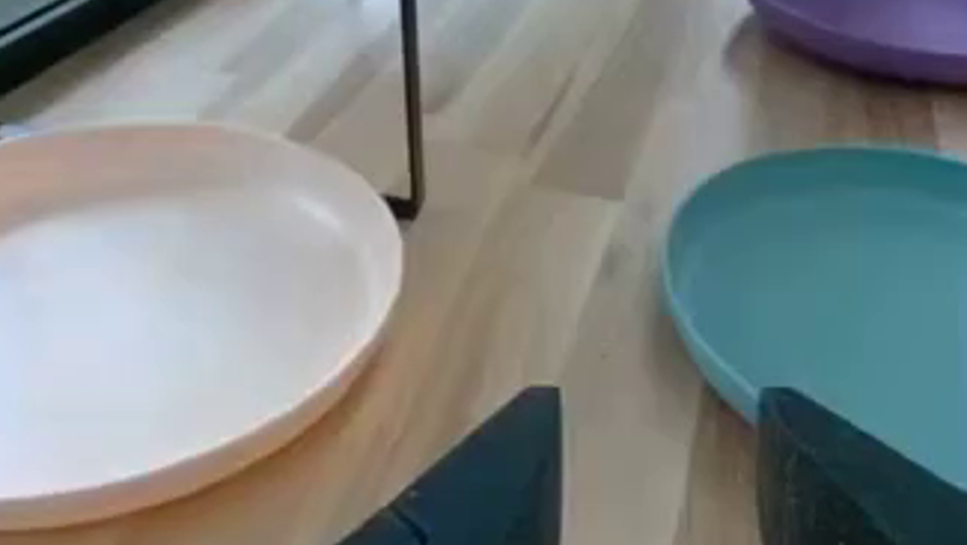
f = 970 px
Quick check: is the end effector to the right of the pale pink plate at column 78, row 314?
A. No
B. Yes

B

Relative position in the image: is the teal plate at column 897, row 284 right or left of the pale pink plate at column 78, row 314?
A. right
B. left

A

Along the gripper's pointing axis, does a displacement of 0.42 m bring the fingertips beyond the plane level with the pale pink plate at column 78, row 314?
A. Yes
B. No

A

